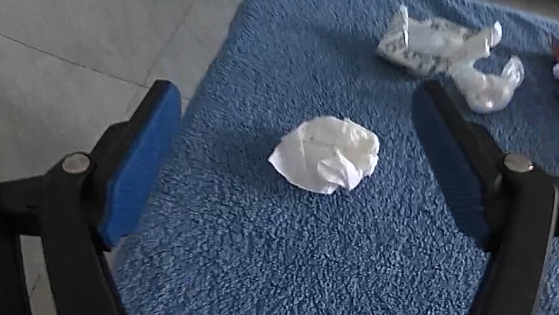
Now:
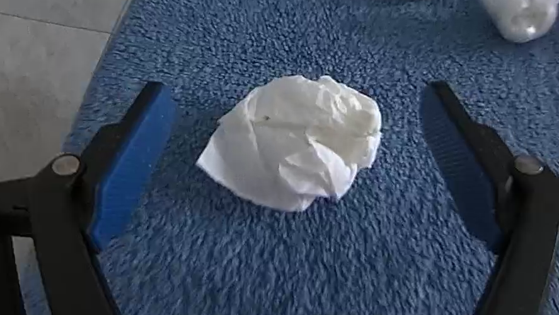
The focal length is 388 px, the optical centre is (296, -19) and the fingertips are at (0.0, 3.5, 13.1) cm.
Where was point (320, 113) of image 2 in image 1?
[343, 137]
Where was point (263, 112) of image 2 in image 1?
[309, 135]
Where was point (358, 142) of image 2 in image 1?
[364, 157]
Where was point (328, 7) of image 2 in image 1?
[349, 79]
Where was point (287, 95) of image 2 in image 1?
[324, 126]
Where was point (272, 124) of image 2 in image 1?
[314, 142]
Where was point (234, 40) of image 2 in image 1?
[286, 94]
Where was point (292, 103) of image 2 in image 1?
[327, 131]
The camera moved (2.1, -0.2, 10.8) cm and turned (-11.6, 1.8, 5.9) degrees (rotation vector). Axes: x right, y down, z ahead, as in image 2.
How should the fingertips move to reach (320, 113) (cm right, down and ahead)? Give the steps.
Match in image 1: (343, 137)
Lens distortion: too large to triangulate
Depth by eye ≈ 13.8 cm
Right of the camera ≈ 0.9 cm
Down from the camera ≈ 4.9 cm
From the fingertips = (right, down, depth) − fingertips = (0.9, 4.9, 13.8) − (0.0, 3.5, 13.1) = (0.9, 1.4, 0.7) cm
Between the fingers? maybe
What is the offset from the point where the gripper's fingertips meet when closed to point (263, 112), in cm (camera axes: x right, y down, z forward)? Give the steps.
Match in image 1: (309, 135)
Lens distortion: too large to triangulate
Depth by eye ≈ 13.9 cm
Right of the camera ≈ -1.2 cm
Down from the camera ≈ 4.9 cm
From the fingertips = (right, down, depth) − fingertips = (-1.2, 4.9, 13.9) − (0.0, 3.5, 13.1) = (-1.2, 1.4, 0.8) cm
Between the fingers? maybe
